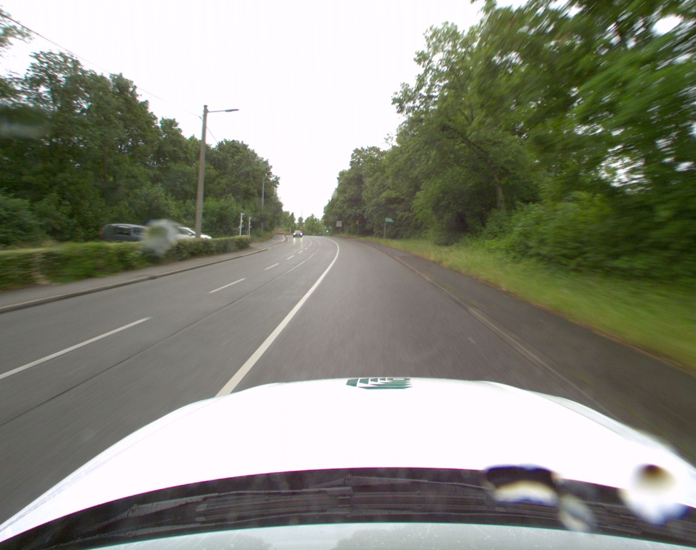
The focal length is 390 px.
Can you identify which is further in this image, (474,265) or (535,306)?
(474,265)

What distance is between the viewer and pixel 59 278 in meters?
11.8

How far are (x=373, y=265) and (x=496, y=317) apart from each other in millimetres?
11401

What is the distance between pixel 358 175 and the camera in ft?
234

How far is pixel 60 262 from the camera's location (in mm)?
12006

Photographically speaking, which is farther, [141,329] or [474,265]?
[474,265]

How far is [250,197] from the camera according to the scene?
57.7 metres

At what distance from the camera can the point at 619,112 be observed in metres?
5.11

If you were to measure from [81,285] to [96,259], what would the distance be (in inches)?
82.5

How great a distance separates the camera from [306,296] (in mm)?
9501

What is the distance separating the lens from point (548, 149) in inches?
328

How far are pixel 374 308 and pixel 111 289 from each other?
7.72 meters

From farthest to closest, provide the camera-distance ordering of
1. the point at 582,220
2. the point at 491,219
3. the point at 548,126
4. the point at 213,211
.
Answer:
1. the point at 213,211
2. the point at 491,219
3. the point at 582,220
4. the point at 548,126

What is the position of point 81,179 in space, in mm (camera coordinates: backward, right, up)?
(-30532, -20043, 7211)

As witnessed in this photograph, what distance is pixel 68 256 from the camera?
12100mm

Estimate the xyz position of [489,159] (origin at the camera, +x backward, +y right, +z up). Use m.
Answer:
(-20.39, 7.80, 6.23)

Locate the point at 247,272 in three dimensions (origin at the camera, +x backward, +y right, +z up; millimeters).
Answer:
(-15701, -3852, 167)

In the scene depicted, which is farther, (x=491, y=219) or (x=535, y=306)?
(x=491, y=219)

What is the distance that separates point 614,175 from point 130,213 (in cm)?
3673

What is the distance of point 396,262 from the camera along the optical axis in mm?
18566

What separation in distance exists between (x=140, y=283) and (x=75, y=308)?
3998 mm

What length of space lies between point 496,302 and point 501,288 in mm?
1897

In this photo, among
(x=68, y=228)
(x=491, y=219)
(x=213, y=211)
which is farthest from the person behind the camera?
(x=213, y=211)
